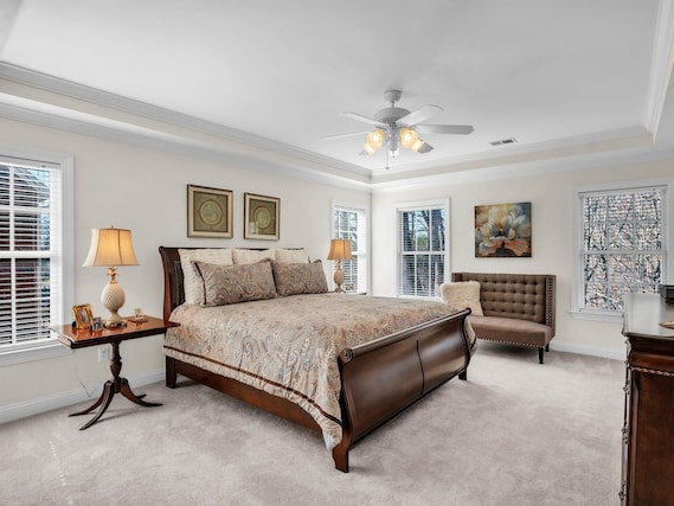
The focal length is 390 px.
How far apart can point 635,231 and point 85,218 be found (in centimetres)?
576

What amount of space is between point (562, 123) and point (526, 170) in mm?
1187

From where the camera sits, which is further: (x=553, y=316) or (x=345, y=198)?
(x=345, y=198)

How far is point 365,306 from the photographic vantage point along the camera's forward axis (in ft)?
10.9

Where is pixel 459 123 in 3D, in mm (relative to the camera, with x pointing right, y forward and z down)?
(1228, 3953, -1298)

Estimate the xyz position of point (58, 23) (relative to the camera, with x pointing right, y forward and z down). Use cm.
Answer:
(-159, 224, -131)

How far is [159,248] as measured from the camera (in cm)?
389

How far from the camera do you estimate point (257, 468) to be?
7.53 feet

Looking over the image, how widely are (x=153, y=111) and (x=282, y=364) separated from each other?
2.59 m

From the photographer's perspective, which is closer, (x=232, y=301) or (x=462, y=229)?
(x=232, y=301)

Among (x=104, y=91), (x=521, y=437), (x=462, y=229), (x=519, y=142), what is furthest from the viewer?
(x=462, y=229)

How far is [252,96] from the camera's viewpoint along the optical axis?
131 inches

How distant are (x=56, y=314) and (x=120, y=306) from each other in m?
0.66

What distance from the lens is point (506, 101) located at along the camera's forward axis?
3.40 metres

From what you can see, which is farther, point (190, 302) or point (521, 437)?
point (190, 302)

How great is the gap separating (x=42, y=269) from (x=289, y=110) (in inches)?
98.1

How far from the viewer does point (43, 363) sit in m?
3.18

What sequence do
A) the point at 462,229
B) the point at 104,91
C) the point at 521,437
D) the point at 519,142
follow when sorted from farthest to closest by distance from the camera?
the point at 462,229 → the point at 519,142 → the point at 104,91 → the point at 521,437

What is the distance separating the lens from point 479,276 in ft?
18.0

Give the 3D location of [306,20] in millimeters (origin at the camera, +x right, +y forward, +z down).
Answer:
(-174, 2227, -1316)

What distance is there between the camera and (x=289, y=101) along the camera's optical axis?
135 inches

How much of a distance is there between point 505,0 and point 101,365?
4040 millimetres

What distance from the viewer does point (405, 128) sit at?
312cm
